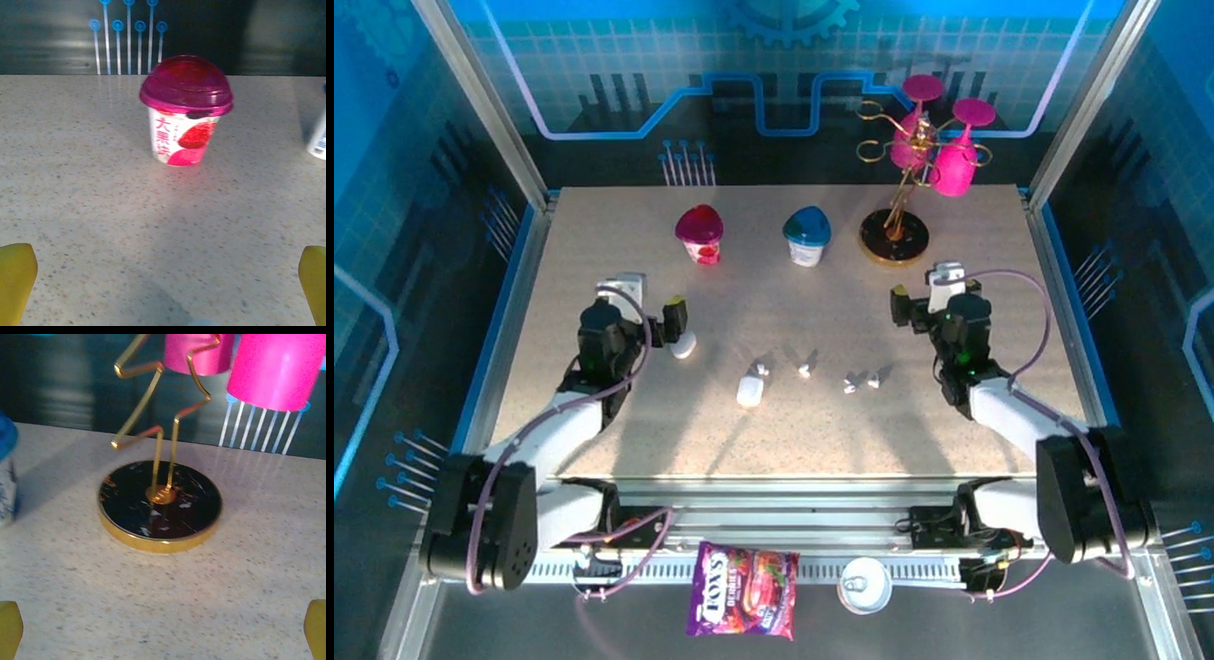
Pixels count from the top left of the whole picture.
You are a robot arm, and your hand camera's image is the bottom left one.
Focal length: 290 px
### Where along the depth axis is the stand at pixel (159, 507), counting from the camera? Measure in centimetres.
34.0 cm

